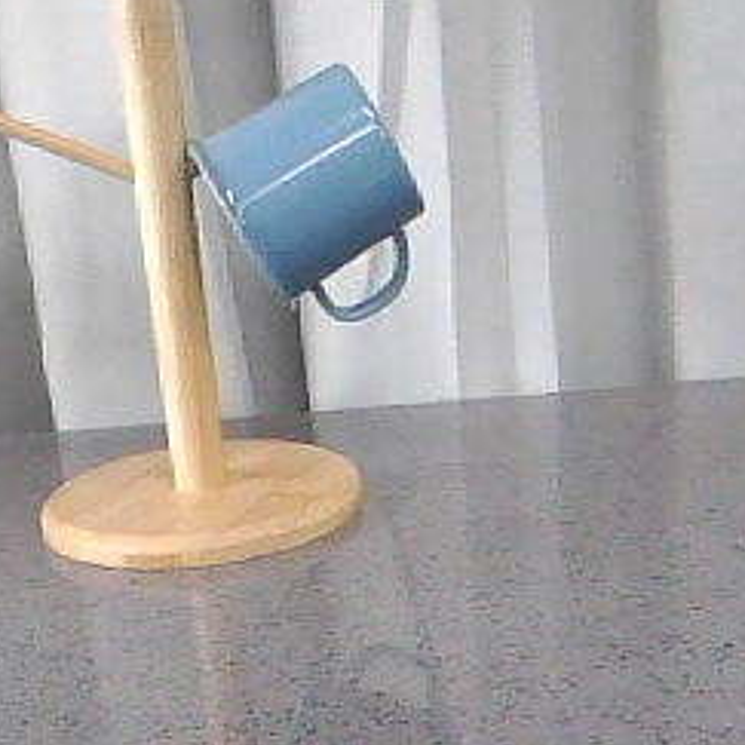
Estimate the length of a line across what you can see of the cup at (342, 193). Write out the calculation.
Actual span ≈ 6.9 cm
Edges: (250, 248), (404, 158)
Span in pixels = √((404 - 250)² + (248 - 158)²) = 178 px
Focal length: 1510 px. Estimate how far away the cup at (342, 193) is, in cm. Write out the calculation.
Depth = focal length × actual span / span in pixels = 1510 × 6.9 / 178 = 58.5 cm
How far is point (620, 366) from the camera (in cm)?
78.6
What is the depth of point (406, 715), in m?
0.441
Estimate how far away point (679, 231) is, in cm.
75.6
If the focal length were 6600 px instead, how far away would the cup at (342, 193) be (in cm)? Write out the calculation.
Depth = focal length × actual span / span in pixels = 6600 × 6.9 / 178 = 255.8 cm
